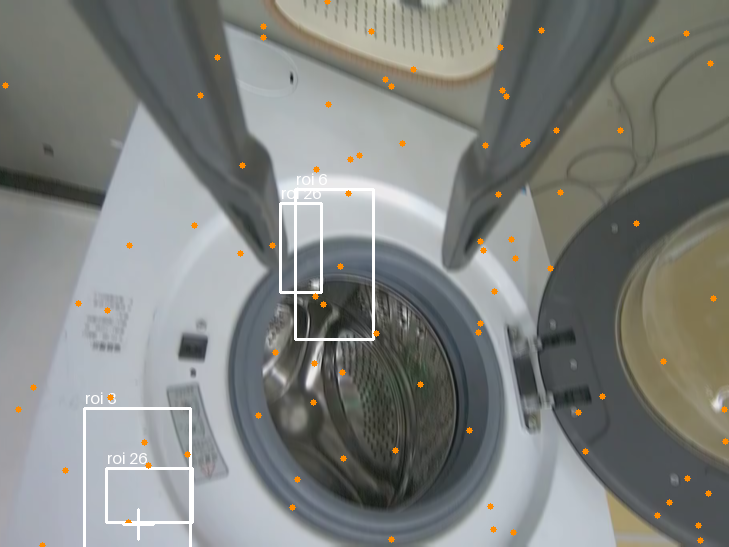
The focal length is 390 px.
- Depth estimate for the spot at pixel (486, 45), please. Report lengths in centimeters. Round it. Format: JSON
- {"estimate_cm": 48}
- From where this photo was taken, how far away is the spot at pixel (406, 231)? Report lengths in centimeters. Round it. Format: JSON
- {"estimate_cm": 54}
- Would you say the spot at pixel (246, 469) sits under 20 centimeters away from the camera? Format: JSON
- {"estimate": false}
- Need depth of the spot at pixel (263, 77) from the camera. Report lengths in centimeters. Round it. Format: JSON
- {"estimate_cm": 52}
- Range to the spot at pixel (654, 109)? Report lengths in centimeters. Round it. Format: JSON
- {"estimate_cm": 71}
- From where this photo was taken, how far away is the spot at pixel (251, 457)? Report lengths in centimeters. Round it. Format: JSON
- {"estimate_cm": 34}
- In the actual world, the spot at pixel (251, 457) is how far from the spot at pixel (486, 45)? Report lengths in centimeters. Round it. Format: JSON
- {"estimate_cm": 52}
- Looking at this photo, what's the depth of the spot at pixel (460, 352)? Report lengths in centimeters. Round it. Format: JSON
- {"estimate_cm": 55}
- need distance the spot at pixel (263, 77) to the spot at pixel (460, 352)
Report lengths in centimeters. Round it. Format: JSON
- {"estimate_cm": 46}
